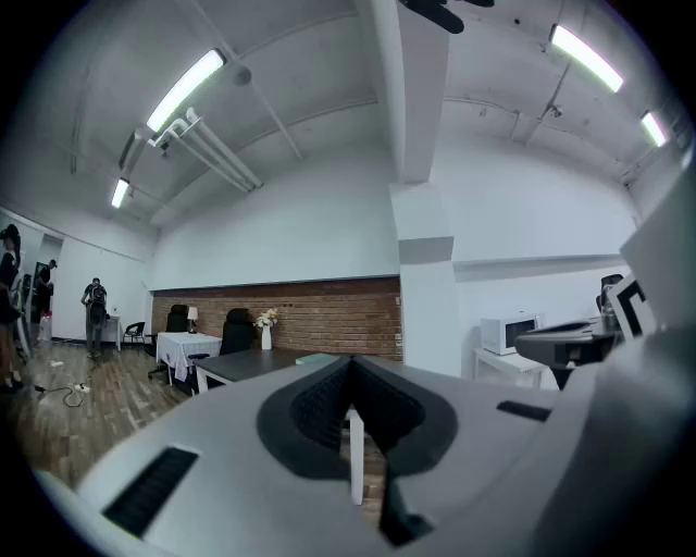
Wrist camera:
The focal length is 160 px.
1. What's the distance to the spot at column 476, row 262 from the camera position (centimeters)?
About 118.8 centimeters.
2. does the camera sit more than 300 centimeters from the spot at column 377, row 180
No.
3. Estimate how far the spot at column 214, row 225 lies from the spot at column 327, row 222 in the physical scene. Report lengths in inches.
Looks like 75.3 inches.
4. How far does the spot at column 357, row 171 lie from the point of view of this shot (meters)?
That's 1.570 meters.
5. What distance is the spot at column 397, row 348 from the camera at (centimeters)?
Its depth is about 128.5 centimeters.
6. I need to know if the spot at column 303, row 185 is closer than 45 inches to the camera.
No.
